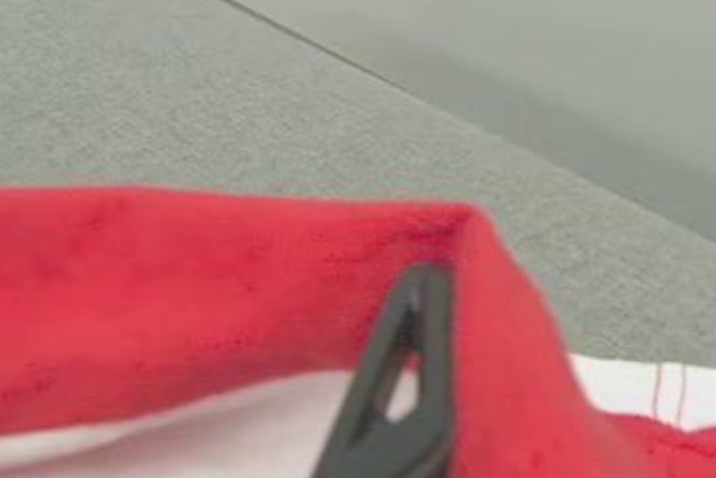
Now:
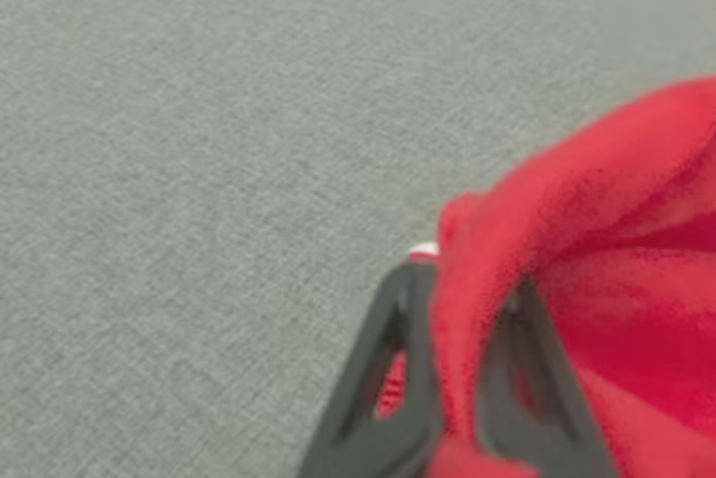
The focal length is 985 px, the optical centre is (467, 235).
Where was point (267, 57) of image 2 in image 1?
[55, 177]
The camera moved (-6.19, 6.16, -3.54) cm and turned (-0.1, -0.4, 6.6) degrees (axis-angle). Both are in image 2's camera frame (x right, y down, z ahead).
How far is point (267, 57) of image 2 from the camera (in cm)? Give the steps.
Match in image 1: (55, 177)
Lens distortion: small
With the camera's turn undone = (55, 177) rotated by (0.1, 0.4, -6.6) degrees = (59, 223)
Shift in x = 59 - 267 = -208 px
Pixels from centre = 59 - 467 = -408 px
Depth = (focal length × move right - pixels from centre × move ahead) / shift = (985 × (-6.19) - (-408) × (-3.54)) / (-208) = (-6097.15 - 1444.32) / (-208) = -7541.47 / (-208) = 36.3 cm
